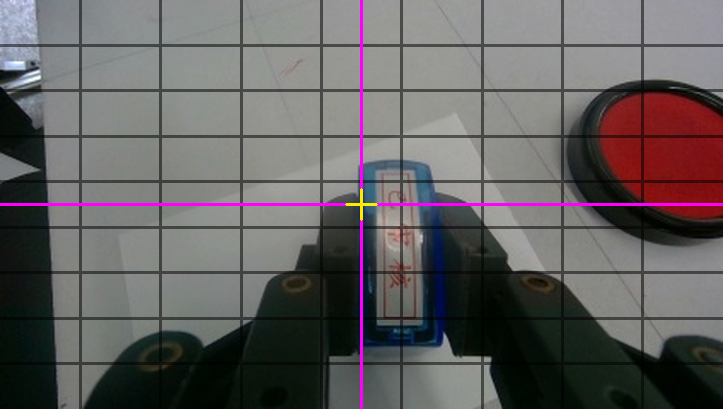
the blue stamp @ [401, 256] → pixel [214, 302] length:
9.3 cm
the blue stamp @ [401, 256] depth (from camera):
7.3 cm
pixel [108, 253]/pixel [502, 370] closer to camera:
pixel [502, 370]
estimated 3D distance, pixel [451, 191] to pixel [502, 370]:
9.0 cm
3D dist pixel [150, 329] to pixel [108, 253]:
3.7 cm
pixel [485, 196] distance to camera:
14.9 cm
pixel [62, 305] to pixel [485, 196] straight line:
16.8 cm
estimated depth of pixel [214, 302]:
13.7 cm
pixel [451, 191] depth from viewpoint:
15.1 cm
